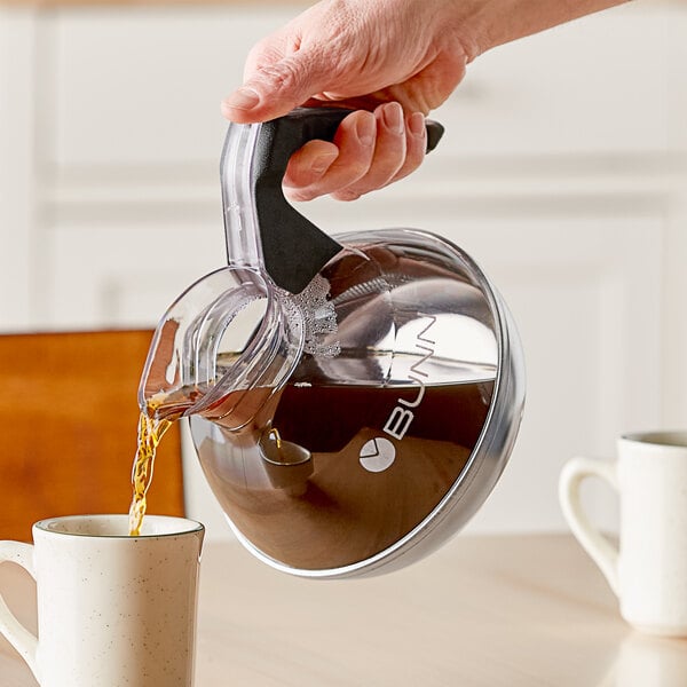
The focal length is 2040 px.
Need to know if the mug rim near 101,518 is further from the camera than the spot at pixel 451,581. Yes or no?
no

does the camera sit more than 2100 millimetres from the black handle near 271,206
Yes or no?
no

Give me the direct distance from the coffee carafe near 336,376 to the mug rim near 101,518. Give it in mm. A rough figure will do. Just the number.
137

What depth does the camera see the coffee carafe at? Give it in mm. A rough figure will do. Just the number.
1004

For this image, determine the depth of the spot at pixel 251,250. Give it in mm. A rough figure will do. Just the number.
1002

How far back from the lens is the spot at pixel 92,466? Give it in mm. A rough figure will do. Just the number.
1437

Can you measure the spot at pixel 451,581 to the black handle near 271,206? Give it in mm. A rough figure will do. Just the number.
315

